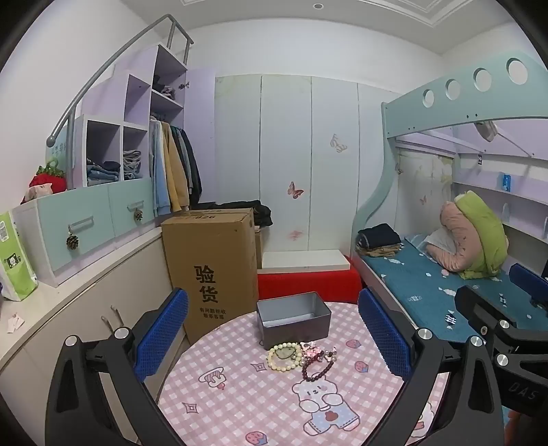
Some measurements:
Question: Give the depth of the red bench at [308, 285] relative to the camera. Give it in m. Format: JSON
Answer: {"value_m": 1.465}

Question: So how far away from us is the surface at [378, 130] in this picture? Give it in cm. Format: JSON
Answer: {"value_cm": 151.0}

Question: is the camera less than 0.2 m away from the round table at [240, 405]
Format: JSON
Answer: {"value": false}

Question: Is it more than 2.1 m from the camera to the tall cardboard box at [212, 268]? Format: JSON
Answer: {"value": false}

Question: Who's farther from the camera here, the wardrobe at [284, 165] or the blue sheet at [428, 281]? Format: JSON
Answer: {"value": "wardrobe"}

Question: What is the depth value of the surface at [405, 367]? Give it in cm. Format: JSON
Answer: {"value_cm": 5.5}

